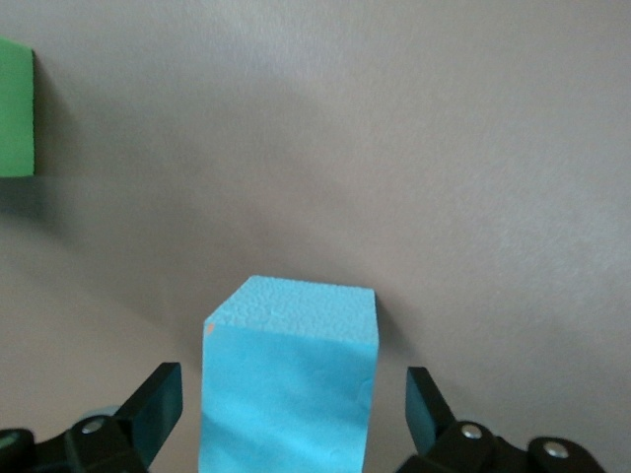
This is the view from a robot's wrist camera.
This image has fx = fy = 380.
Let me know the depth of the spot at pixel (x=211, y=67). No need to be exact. 17 cm
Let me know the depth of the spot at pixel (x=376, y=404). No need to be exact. 19 cm
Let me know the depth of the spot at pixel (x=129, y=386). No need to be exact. 20 cm
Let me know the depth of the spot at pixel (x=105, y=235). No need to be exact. 19 cm
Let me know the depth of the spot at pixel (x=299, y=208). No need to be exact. 18 cm
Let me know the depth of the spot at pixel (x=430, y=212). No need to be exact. 17 cm
